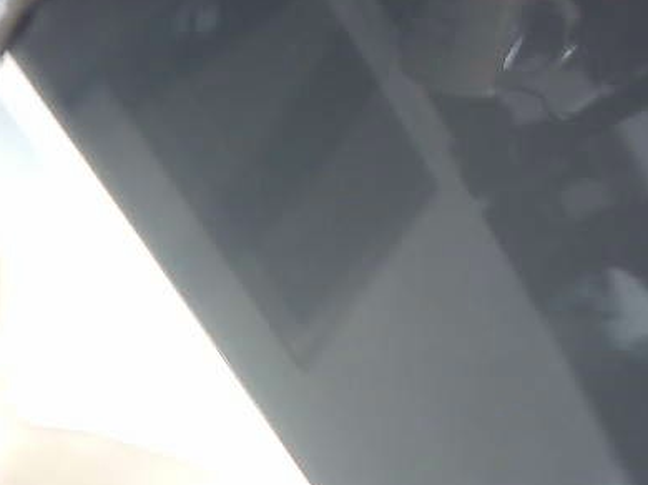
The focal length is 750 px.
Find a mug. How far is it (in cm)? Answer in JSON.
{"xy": [489, 25], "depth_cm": 27.9}
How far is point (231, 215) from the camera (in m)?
0.352
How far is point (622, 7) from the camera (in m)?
0.263
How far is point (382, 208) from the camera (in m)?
0.328
